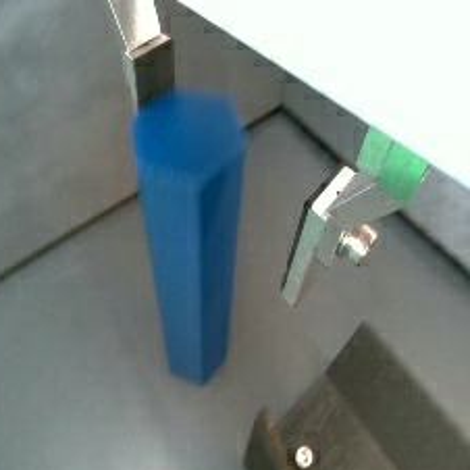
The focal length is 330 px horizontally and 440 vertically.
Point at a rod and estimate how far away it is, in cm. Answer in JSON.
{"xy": [190, 233], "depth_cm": 13.7}
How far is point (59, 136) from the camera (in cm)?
29.2
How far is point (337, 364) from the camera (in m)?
0.23
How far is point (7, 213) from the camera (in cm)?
28.1
